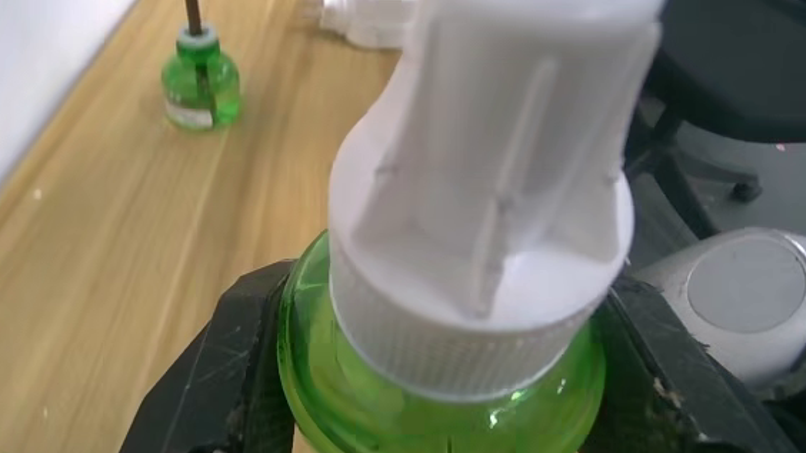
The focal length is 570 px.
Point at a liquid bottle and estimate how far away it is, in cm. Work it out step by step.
Position in the image: (440, 357)
Edges: (332, 172), (633, 229)
Apparent size = sqrt((633 - 332)^2 + (229 - 172)^2) = 306 px
Actual size ≈ 3.2 cm
Distance = focal length * actual size / apparent size = 570 * 3.2 / 306 = 6.0 cm
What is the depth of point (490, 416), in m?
0.065
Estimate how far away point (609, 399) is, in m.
0.070
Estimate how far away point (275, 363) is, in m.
0.070
